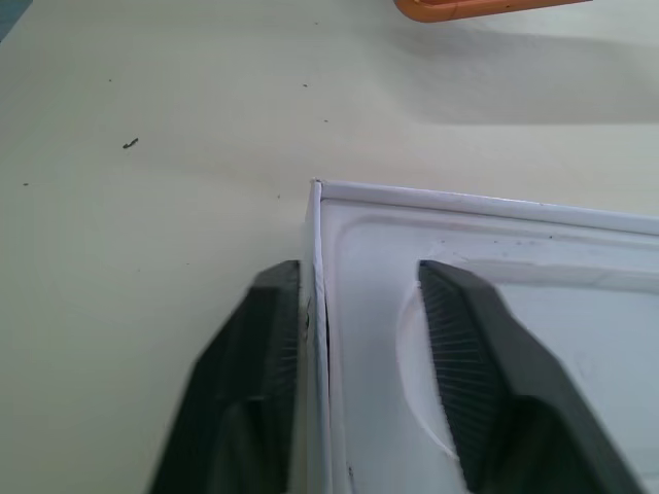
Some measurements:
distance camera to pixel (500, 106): 19 centimetres
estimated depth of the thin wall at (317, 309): 9 centimetres
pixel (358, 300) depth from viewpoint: 10 centimetres
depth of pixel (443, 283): 8 centimetres
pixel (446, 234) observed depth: 12 centimetres
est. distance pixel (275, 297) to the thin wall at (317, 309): 2 centimetres
